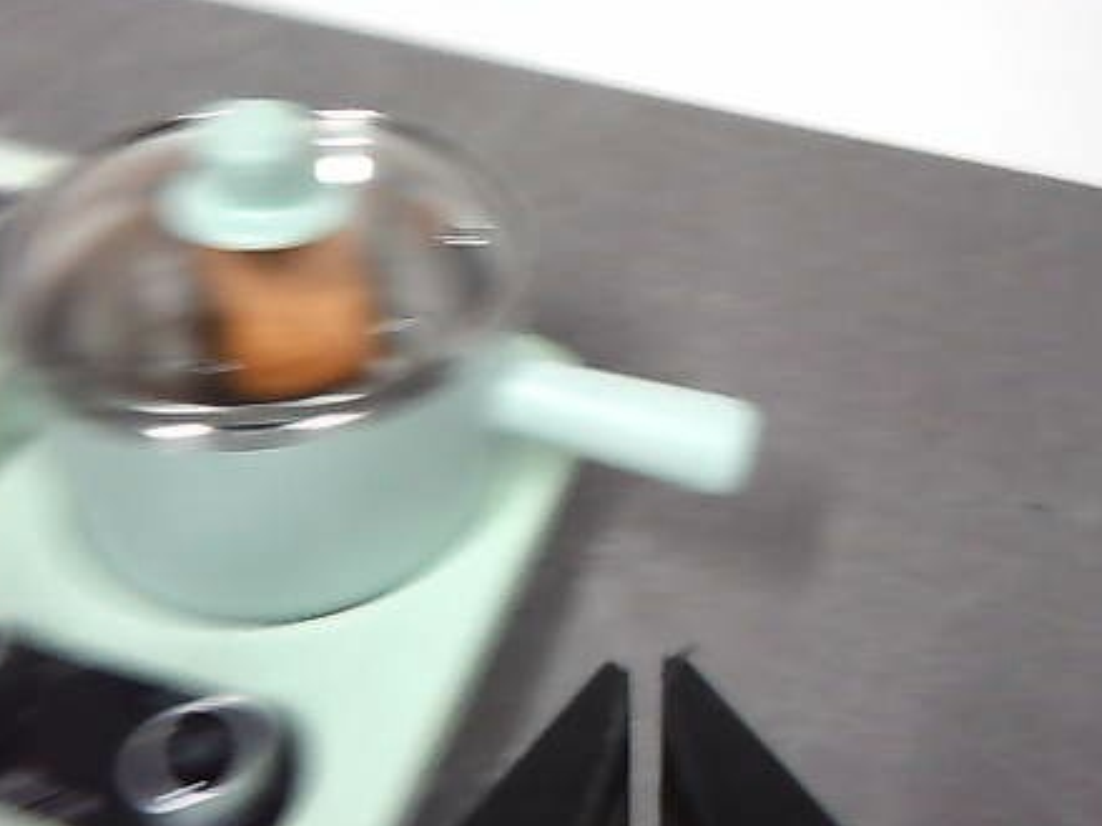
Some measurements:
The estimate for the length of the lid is 5.9 in.
